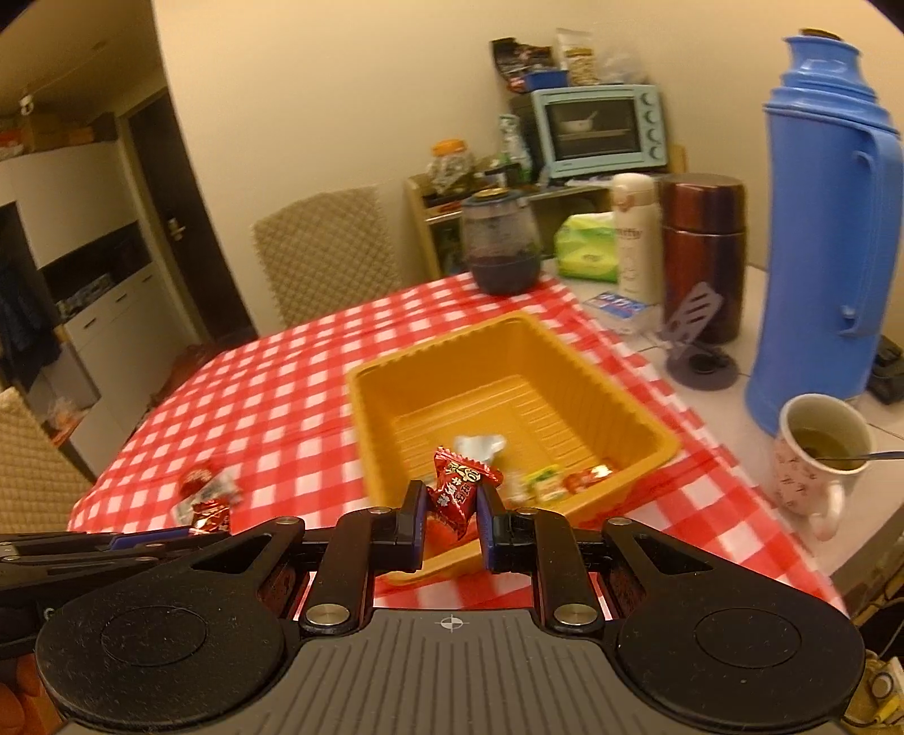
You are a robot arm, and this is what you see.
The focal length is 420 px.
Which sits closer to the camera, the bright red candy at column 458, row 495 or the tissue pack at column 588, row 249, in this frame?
bright red candy
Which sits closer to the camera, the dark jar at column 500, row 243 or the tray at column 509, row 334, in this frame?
tray
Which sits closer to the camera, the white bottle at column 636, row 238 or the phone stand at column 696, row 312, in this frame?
phone stand
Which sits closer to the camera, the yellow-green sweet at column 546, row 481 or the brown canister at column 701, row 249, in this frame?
yellow-green sweet
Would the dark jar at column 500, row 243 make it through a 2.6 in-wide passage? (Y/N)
N
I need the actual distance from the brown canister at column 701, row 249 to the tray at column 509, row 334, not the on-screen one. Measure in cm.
24.4
